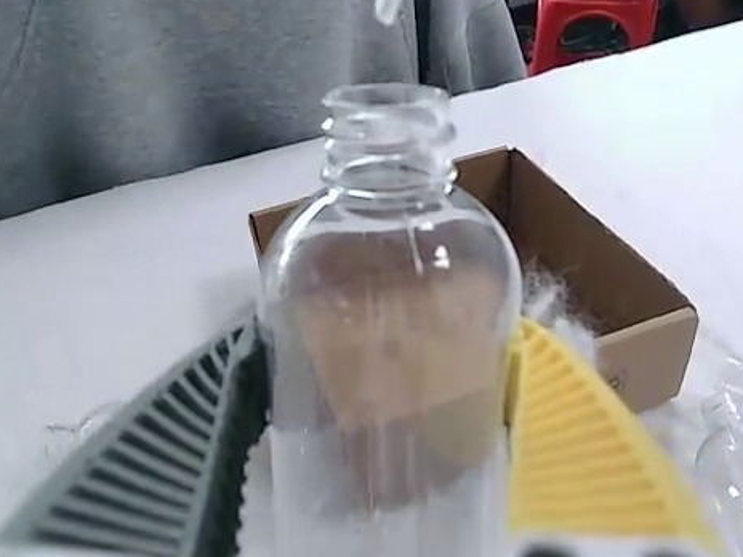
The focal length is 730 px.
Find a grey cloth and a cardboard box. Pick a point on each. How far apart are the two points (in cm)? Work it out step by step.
Grey cloth: at (47, 48), depth: about 47.1 cm
Cardboard box: at (594, 261), depth: about 31.9 cm
Gap across the image: about 32.3 cm
Depth gap = 47.1 - 31.9 = 15.2 cm
Total distance = sqrt(gap across the image^2 + depth gap^2) = sqrt(32.3^2 + 15.2^2) = 35.7 cm
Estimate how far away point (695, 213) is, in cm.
41.6
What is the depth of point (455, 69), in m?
0.606
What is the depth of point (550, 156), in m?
0.470
